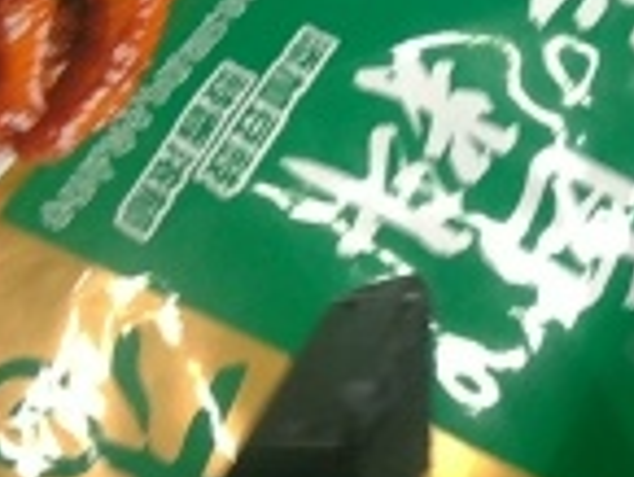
- point x=548, y=76 / the snack bag at x=618, y=212 distance: 22 millimeters
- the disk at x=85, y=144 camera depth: disk not visible
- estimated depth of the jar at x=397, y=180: not in view
